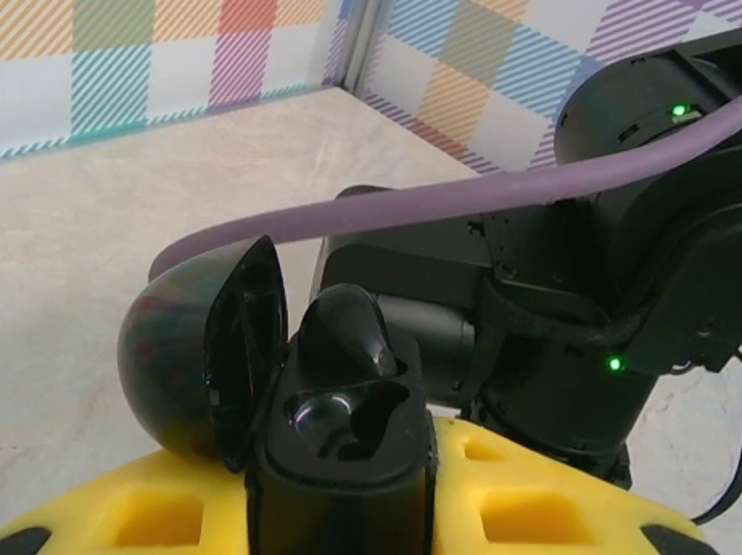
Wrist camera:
How wide is the lid at (203,338), for grasping purposes? Answer in a sentence. -> I'd put it at 20 mm.
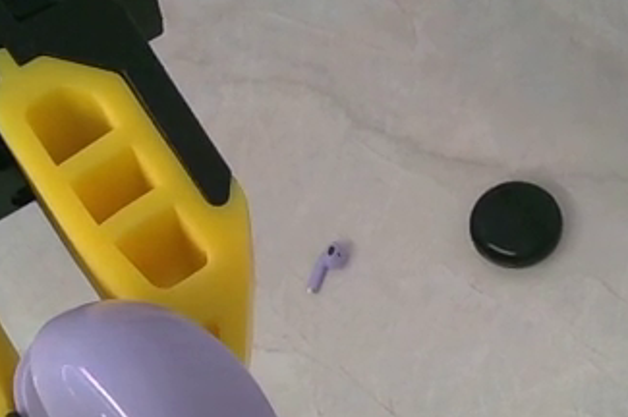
How wide is the black round disc at (516,219), for grasping purposes? Answer in a sentence. -> I'd put it at 47 mm.
